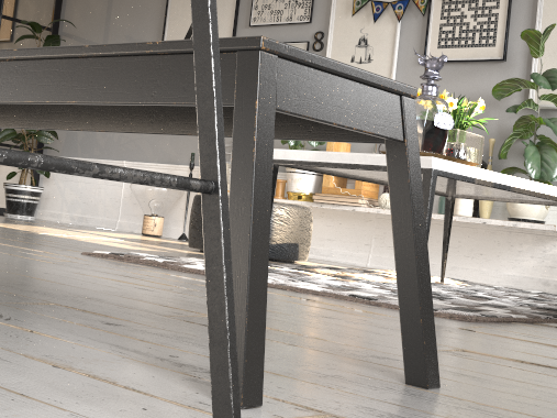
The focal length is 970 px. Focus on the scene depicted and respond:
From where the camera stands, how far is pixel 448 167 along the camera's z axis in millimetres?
3464

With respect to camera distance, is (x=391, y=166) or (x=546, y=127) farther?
(x=546, y=127)

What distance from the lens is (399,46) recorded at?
669 cm

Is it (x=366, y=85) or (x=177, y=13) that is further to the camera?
(x=177, y=13)

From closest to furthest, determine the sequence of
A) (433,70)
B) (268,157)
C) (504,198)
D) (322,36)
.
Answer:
(268,157) < (433,70) < (504,198) < (322,36)

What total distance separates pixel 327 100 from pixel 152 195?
20.4ft

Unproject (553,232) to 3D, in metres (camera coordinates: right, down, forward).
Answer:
(1.62, 0.13, 5.93)

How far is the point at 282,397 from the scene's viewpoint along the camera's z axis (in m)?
1.27

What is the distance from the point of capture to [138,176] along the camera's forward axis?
86 centimetres

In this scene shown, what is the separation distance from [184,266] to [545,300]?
1.71 metres

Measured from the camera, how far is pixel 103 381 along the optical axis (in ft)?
4.02

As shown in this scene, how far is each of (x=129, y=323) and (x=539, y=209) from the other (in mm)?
4298

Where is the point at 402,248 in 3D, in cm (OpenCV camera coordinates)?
(19, 6, 151)

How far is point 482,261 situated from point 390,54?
5.09ft

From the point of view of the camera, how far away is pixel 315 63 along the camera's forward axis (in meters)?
1.33

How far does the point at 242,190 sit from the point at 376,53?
5709 mm

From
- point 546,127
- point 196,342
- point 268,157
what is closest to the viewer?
point 268,157

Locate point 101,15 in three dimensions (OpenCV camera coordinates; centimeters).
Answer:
(-161, -175, 867)

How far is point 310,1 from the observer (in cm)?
717

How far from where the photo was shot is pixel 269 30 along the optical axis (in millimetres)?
7421

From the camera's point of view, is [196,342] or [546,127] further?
[546,127]

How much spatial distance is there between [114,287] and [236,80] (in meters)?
1.45

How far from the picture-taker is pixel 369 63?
6.80m
